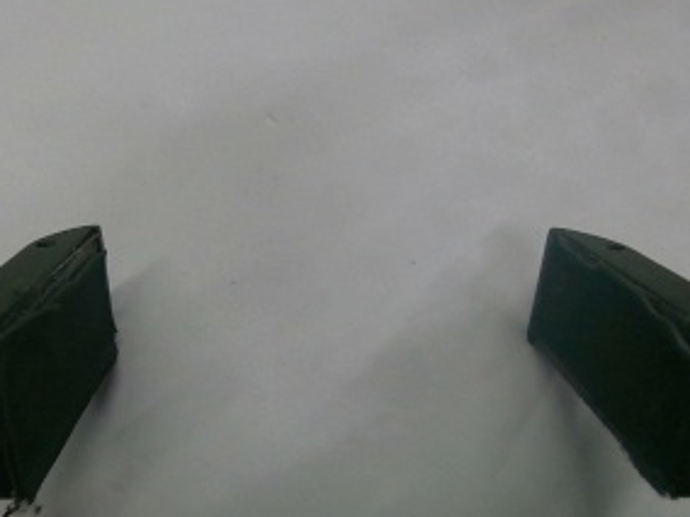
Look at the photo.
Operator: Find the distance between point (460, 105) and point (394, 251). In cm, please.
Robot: Roughly 4.4cm.
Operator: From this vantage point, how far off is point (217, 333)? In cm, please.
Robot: Roughly 10.0cm.
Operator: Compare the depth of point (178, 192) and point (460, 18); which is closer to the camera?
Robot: Point (178, 192).
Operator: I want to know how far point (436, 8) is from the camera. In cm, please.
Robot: Roughly 14.5cm.
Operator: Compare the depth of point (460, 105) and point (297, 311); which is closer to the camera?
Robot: Point (297, 311).
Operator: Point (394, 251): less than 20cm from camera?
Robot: Yes.
